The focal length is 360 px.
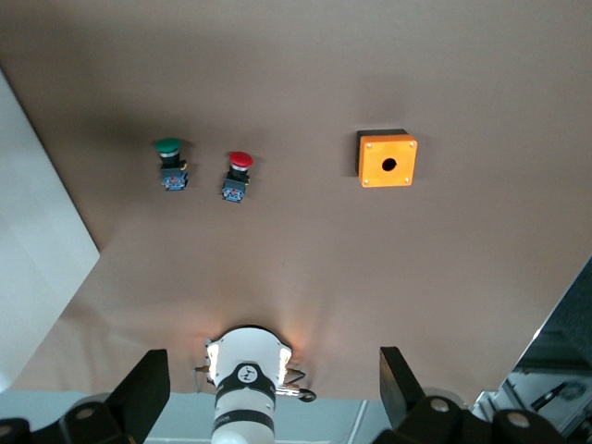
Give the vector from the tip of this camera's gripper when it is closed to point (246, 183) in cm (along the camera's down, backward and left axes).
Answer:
(-12.4, -41.8, 7.3)

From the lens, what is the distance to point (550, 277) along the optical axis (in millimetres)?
742

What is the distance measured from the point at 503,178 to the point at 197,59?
0.536 meters

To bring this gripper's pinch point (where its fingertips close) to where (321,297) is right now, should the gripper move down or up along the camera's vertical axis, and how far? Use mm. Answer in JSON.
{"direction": "down", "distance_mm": 94}

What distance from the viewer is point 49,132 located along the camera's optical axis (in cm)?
55.0

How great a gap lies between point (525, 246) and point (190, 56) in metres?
0.690

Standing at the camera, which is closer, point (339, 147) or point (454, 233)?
point (339, 147)

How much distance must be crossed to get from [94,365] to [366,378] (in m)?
0.656

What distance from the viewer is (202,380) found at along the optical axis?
877 millimetres

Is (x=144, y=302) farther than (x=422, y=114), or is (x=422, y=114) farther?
(x=144, y=302)

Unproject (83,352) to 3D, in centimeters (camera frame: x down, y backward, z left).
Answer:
(29.6, -81.1, 49.0)

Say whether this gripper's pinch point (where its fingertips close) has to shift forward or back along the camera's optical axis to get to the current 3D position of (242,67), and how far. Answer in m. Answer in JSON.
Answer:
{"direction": "forward", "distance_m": 0.349}

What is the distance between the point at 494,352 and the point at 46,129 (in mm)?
1028

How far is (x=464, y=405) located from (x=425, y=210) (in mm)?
623

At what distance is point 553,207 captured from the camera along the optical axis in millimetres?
654

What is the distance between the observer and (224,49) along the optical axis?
50.0 cm

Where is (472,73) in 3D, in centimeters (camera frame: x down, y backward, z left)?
(-22.3, -52.8, -25.9)

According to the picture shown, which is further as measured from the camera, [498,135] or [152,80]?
[498,135]

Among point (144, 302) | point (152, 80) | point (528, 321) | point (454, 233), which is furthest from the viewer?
point (528, 321)

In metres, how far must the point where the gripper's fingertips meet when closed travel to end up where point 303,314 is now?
0.623

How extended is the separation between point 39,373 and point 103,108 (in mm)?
688

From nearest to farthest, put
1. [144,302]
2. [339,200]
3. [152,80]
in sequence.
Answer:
[152,80], [339,200], [144,302]

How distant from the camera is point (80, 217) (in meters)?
0.621

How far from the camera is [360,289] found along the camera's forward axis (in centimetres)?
74.0

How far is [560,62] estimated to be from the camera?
523mm

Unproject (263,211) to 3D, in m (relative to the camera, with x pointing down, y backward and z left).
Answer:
(-0.022, -0.637, 0.062)

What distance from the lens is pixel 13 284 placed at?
46.2 cm
